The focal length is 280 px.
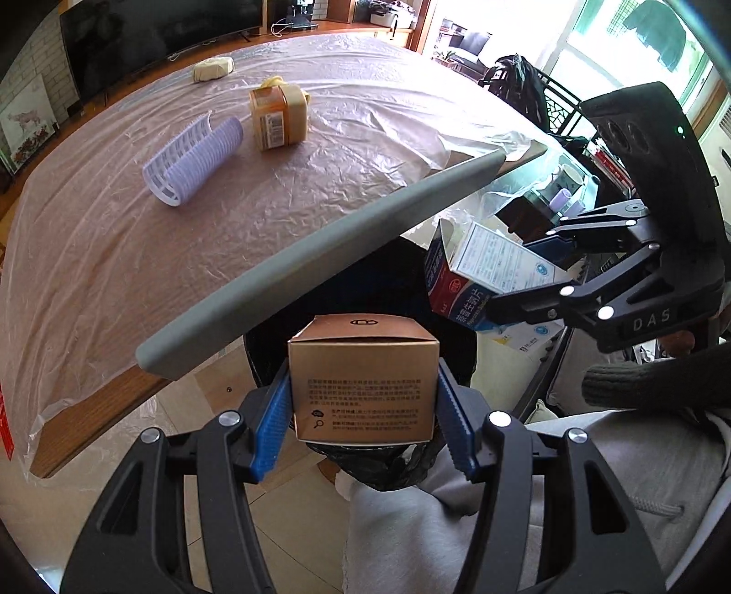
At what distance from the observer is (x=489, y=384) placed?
2.856 ft

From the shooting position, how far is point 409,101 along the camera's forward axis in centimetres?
24.2

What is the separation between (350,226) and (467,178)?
103mm

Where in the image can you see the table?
[114, 274]

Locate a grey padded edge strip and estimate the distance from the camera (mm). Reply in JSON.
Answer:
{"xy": [320, 261], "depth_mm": 137}

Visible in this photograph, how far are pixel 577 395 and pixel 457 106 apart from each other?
901 mm

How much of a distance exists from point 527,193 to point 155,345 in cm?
79.5

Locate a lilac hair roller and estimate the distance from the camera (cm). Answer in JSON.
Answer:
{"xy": [194, 160], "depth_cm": 13.5}

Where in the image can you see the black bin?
(361, 293)

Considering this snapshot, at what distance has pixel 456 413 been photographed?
0.255ft

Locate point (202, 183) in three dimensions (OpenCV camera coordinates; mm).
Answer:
(-107, -77, 154)

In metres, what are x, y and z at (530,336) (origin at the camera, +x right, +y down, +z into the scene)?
(0.101, 0.022, 0.147)

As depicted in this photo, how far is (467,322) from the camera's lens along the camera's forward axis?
0.16 meters

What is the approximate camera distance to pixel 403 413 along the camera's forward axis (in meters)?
0.10

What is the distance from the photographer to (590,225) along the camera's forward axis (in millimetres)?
133

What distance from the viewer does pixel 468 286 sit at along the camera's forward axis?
5.64 inches

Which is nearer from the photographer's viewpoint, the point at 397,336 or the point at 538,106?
the point at 397,336

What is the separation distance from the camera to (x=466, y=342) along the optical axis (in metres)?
0.27

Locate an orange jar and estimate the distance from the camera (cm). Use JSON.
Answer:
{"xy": [277, 119], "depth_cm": 15.5}

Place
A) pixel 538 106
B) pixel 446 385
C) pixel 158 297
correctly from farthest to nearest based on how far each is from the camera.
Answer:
1. pixel 538 106
2. pixel 158 297
3. pixel 446 385

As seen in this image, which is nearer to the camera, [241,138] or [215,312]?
[215,312]

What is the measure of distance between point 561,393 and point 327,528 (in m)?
0.84
